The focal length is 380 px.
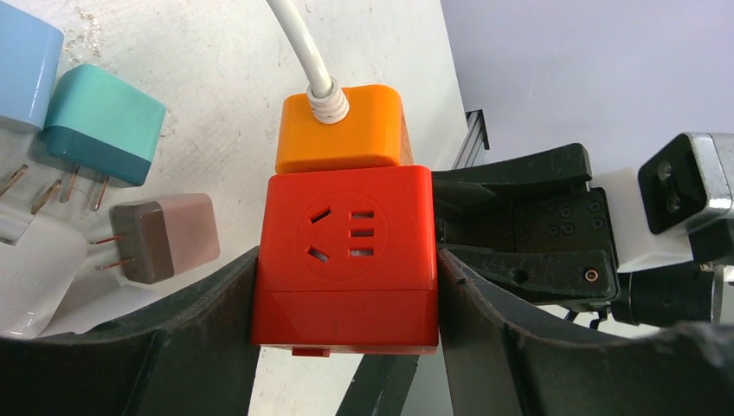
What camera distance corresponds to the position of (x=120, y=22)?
19.5cm

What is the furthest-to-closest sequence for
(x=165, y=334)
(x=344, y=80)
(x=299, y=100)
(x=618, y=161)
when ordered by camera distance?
(x=618, y=161), (x=344, y=80), (x=299, y=100), (x=165, y=334)

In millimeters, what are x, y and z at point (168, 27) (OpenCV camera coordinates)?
(-115, -108, 216)

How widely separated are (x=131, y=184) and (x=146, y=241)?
0.03 meters

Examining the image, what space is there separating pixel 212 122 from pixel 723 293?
326mm

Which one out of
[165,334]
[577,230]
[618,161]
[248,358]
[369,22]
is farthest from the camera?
[618,161]

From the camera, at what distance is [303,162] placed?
5.28 inches

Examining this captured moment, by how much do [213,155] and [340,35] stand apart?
0.19 m

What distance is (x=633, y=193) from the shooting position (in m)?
0.20

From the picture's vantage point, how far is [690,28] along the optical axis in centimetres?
53.0

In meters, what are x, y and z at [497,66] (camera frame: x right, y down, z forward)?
(0.241, -0.266, 0.677)

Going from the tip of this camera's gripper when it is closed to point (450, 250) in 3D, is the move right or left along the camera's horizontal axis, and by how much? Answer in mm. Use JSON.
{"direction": "right", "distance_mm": 53}

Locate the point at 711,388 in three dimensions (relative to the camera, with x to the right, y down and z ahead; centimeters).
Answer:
(3.0, 1.5, 3.2)

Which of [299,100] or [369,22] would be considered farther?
[369,22]

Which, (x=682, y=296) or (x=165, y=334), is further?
(x=682, y=296)

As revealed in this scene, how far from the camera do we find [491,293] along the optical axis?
0.315 feet

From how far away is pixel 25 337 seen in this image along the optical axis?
0.15 metres

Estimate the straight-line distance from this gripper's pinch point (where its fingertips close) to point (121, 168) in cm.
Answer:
11.7

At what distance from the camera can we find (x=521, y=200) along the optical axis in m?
0.23

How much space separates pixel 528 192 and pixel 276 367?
0.23m

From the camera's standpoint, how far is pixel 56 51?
151 millimetres

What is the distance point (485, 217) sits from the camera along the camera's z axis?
0.24 m

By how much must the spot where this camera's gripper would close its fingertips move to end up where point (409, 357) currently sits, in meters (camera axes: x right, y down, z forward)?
(0.065, 0.175, 0.347)

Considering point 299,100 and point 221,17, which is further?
point 221,17

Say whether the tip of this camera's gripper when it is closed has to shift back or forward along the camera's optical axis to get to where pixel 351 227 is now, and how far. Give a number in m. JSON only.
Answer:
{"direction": "back", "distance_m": 0.028}

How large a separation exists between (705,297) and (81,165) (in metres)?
0.33

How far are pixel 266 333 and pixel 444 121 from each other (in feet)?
1.76
